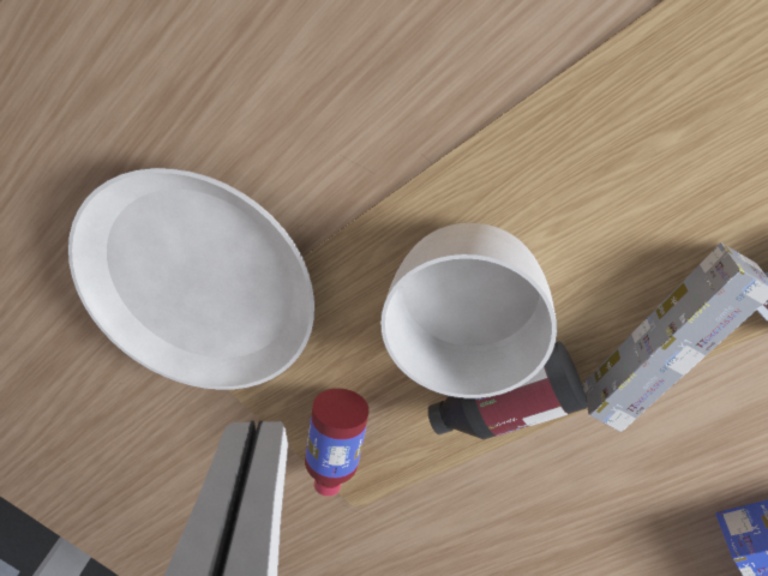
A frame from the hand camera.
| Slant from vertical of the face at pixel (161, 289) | 90 deg |
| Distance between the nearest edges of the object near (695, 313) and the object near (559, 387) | 0.5cm |
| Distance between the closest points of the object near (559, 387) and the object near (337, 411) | 6.1cm |
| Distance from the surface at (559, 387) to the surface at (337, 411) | 21.6cm |
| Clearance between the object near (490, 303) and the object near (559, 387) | 0.6cm |
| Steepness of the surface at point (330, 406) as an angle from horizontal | 90 deg |
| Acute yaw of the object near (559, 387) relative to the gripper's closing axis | 30 deg |
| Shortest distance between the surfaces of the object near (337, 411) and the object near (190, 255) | 4.3cm |
